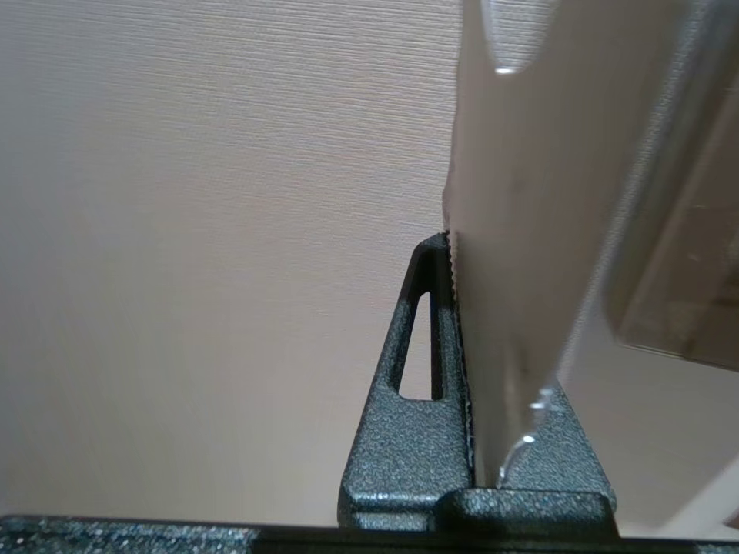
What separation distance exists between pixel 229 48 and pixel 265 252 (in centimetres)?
7.9

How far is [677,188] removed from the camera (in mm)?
112

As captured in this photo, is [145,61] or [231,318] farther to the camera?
[231,318]

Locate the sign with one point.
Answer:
(525,231)

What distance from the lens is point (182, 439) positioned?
0.38 meters

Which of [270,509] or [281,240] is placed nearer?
[281,240]

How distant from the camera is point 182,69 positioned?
0.504ft

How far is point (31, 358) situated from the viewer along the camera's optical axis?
0.37 meters

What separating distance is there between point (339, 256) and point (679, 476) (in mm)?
175

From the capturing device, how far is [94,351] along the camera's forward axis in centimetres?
32.1

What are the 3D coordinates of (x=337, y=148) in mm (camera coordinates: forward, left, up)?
(153, 10, 39)

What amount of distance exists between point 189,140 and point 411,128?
3.16 inches

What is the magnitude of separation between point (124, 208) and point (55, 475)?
0.57 m

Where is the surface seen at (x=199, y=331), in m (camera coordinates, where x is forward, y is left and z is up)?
(0.258, 0.086, -0.028)

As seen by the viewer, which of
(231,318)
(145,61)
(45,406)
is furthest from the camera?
(45,406)

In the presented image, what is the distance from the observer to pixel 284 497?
408 millimetres

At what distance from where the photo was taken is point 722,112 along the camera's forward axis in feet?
0.32

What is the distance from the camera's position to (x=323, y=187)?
0.17 m
